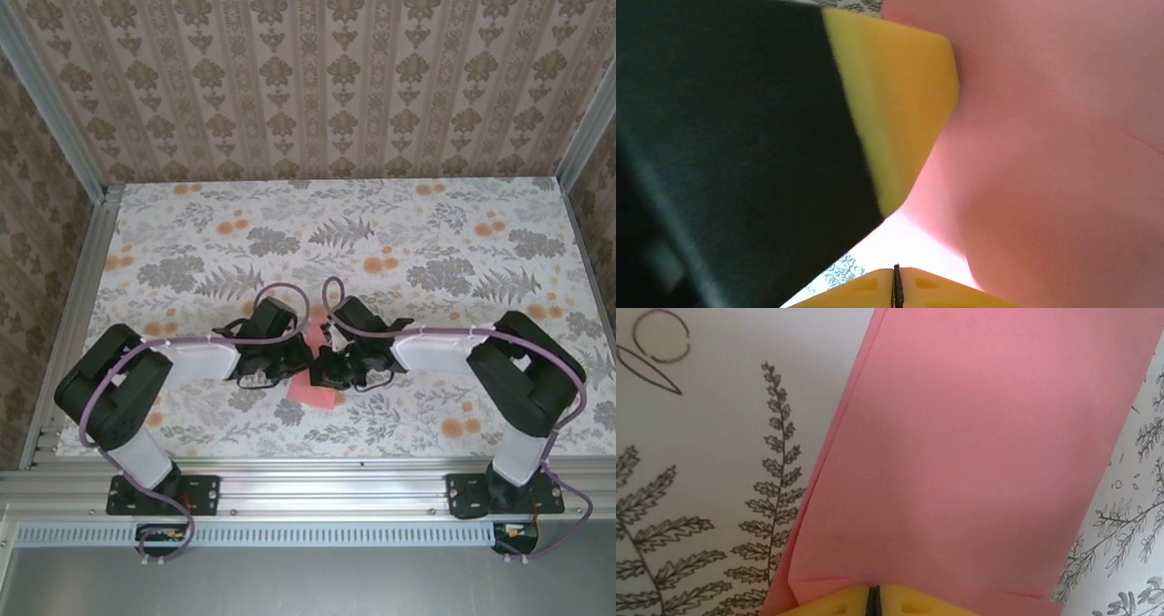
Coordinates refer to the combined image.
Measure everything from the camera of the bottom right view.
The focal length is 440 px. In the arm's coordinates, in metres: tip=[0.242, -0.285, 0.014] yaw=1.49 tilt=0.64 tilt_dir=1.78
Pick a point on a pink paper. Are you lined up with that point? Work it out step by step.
Pink paper: at (997, 400)
Spot straight below the gripper: (870, 600)
Error right in the image: about 0.034 m
Error up in the image: about 0.041 m
Image right, in the arm's axes = (cos(yaw), sin(yaw)) = (cos(1.49), sin(1.49)) = (0.081, 0.997)
Image up, in the arm's axes = (-sin(yaw), cos(yaw)) = (-0.997, 0.081)
Move = error right * image right + error up * image up = 0.034 * (0.081, 0.997) + 0.041 * (-0.997, 0.081) = (-0.038, 0.037) m
Goal = tip + move = (0.242, -0.285) + (-0.038, 0.037) = (0.204, -0.248) m
Distance to move = sqrt((-0.038)^2 + 0.037^2) = 0.053 m
Lined up (within 0.02 m)? 0.053 >= 0.02, so no
